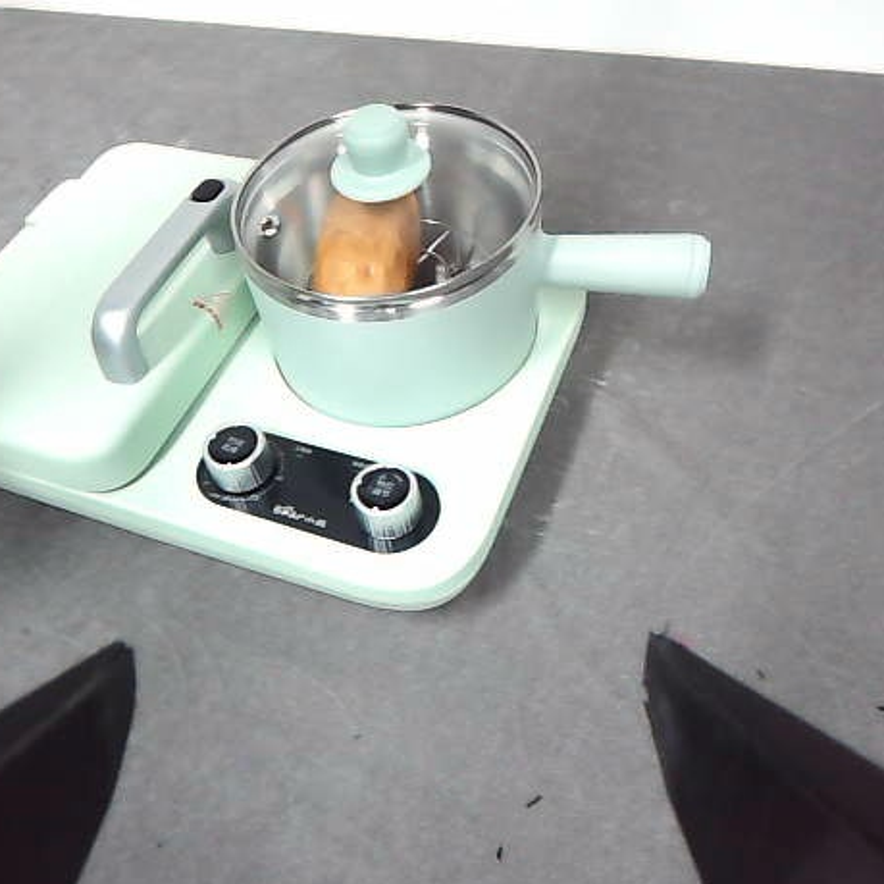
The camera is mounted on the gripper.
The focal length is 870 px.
1. Give me the fingertip distance to the orange-brown potato at pixel 366,245. Measure in mm.
335 millimetres, roughly.
2. Quick one: fingertip distance to the steamer at pixel 393,326? Measure in mm.
Estimated at 295 millimetres.
